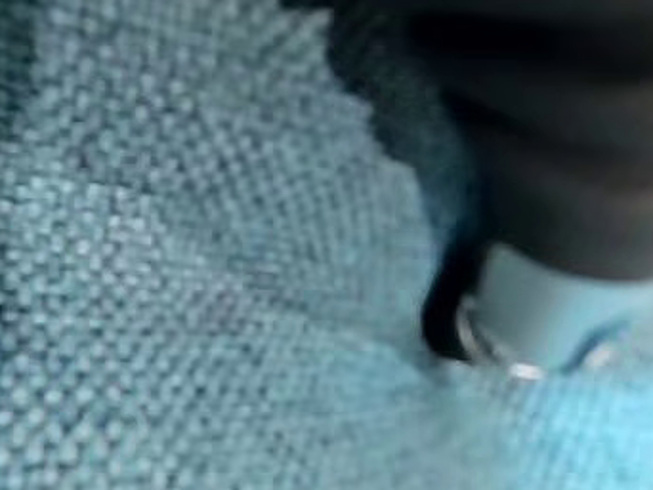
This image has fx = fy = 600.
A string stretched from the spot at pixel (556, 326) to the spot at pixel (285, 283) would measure 4cm.
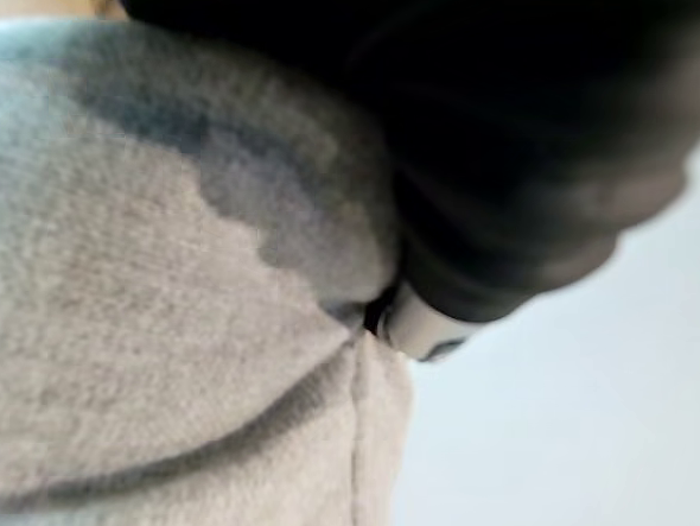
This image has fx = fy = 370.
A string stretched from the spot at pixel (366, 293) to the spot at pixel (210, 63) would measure 5cm.
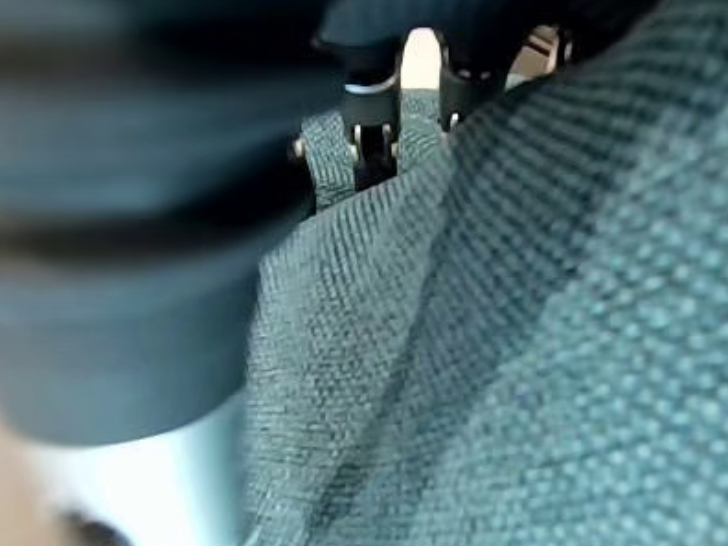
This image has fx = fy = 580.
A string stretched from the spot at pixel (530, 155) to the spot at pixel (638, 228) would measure 2cm.
